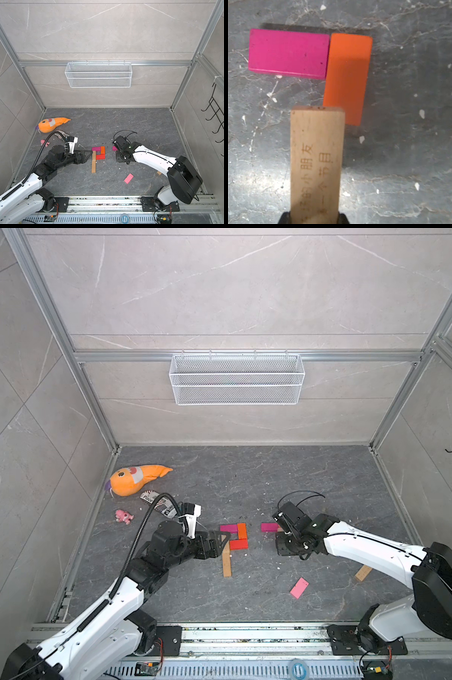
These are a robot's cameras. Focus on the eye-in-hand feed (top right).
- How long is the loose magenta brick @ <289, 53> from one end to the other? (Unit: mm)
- I'd guess 60 millimeters.
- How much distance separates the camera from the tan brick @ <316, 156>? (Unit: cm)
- Estimated at 8.2 centimeters.
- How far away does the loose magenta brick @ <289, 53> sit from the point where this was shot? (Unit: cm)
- That's 12.8 centimeters.
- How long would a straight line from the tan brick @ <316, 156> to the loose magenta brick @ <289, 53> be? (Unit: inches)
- I get 3.2 inches.
